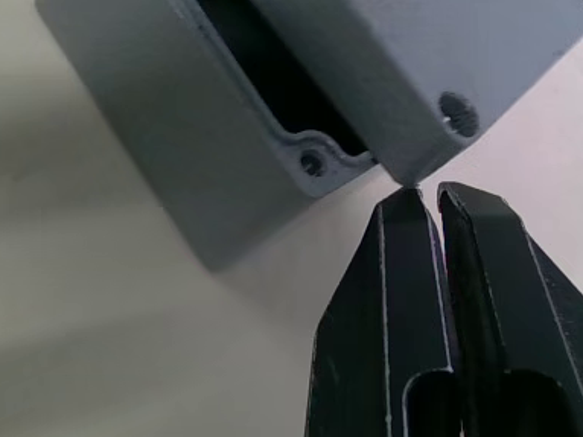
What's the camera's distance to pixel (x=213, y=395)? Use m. It's about 0.105 m away.
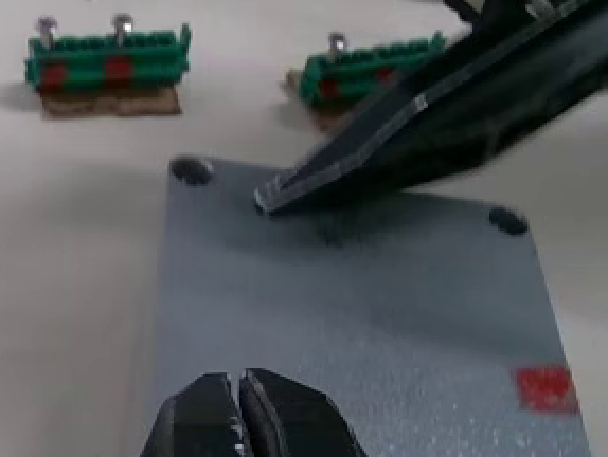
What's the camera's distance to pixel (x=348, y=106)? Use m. It's about 0.274 m away.
